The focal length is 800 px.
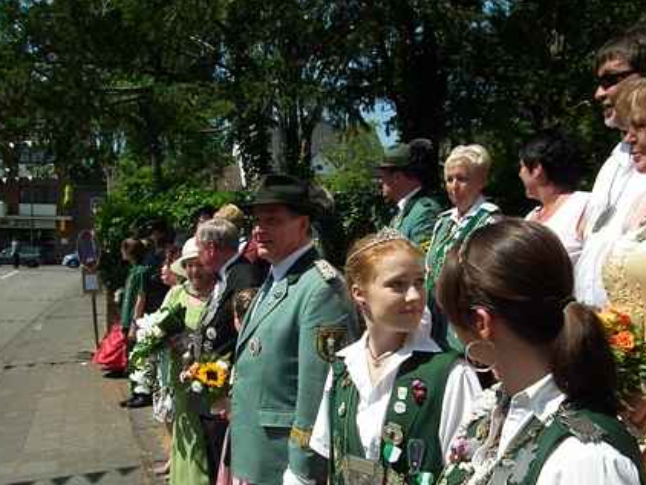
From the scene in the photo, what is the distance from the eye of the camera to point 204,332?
3.99 meters

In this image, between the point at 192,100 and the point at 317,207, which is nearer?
the point at 317,207

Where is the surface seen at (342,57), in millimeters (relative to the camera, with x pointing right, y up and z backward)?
(224, 2199, -9680)

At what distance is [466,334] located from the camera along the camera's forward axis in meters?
1.55

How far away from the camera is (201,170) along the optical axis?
16.0m

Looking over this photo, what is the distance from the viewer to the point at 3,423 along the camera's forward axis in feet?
26.6

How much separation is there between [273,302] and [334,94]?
24.2 ft

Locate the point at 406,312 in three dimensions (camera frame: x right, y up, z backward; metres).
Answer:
(0.23, -0.20, -2.25)

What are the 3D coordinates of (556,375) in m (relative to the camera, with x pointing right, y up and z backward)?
(0.41, -0.24, -1.41)

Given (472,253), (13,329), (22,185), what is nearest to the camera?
(472,253)

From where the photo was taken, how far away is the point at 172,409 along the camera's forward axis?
4.73 metres

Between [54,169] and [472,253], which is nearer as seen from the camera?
[472,253]

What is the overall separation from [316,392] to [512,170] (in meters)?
9.41

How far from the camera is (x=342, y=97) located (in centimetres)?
1042

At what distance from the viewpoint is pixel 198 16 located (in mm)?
9205

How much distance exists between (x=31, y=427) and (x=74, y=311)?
1444 centimetres

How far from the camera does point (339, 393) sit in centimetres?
233

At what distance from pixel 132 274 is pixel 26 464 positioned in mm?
2524

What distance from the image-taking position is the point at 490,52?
423 inches

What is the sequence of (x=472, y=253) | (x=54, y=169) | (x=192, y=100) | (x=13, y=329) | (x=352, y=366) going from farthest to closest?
(x=13, y=329) → (x=54, y=169) → (x=192, y=100) → (x=352, y=366) → (x=472, y=253)

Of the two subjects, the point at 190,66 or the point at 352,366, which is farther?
the point at 190,66

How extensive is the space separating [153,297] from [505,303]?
702 cm

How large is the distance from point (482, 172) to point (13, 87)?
29.9ft
